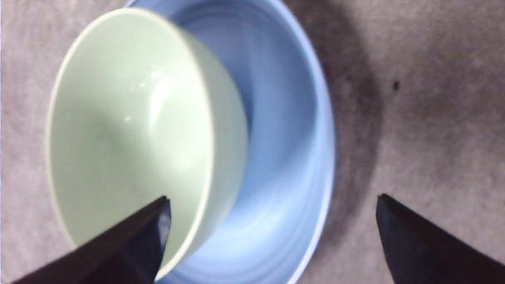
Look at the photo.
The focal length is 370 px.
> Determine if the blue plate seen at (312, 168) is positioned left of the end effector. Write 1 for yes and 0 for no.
0
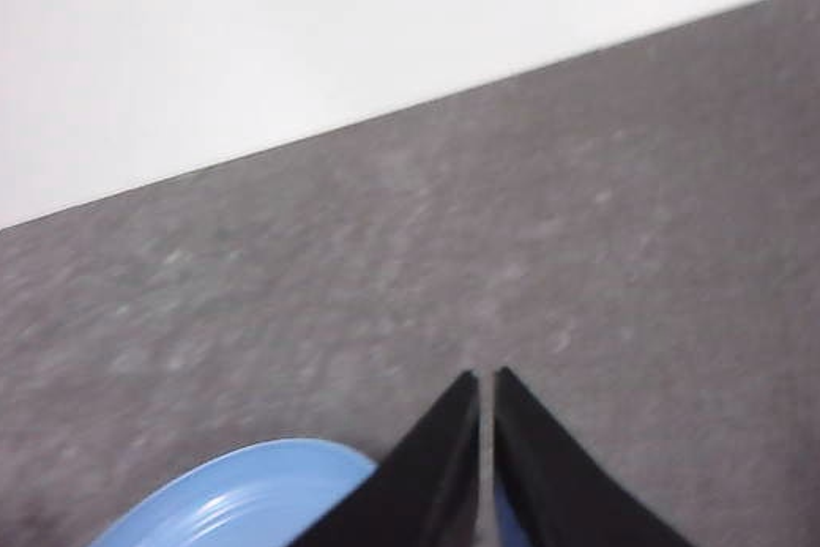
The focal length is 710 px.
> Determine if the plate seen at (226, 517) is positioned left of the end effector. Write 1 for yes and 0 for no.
1
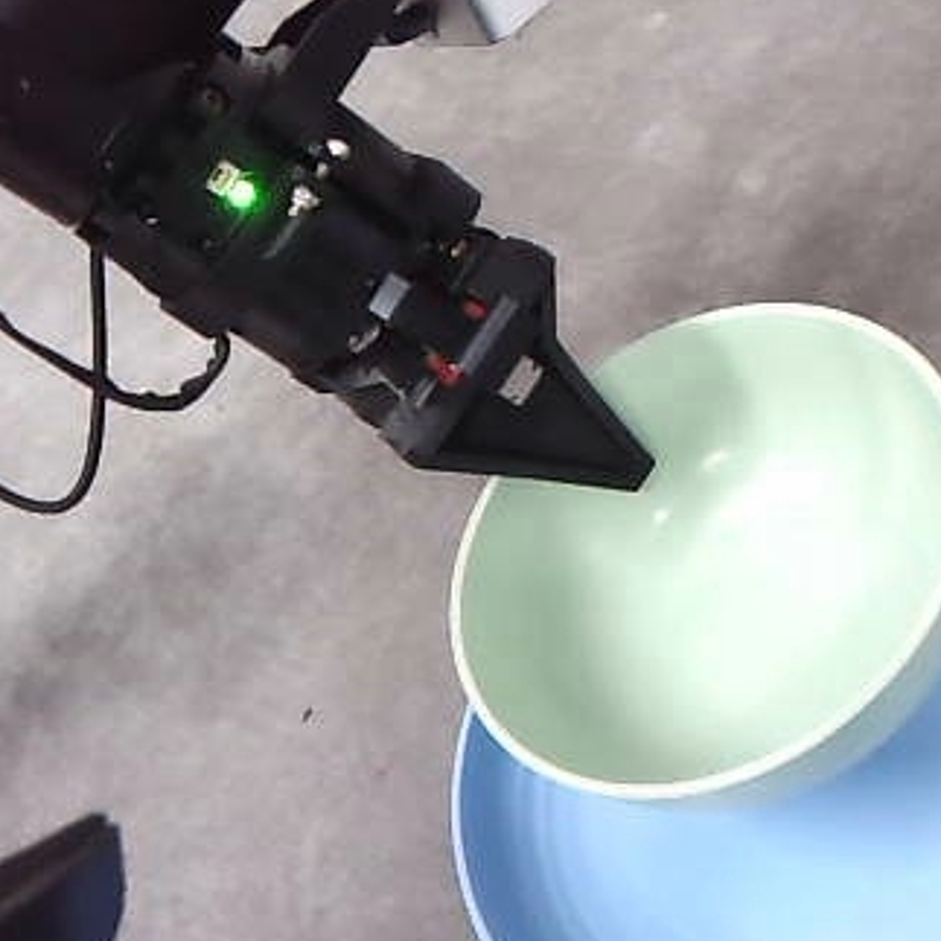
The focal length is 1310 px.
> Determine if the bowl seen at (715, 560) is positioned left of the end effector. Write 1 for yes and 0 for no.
0
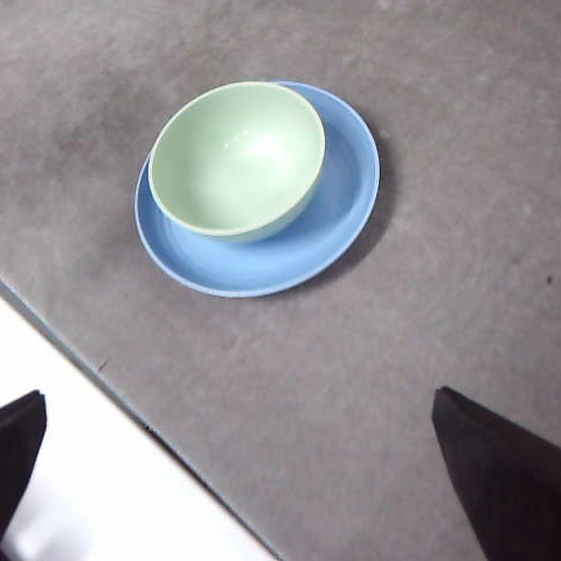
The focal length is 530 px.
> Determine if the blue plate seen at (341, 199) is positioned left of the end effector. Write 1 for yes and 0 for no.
0
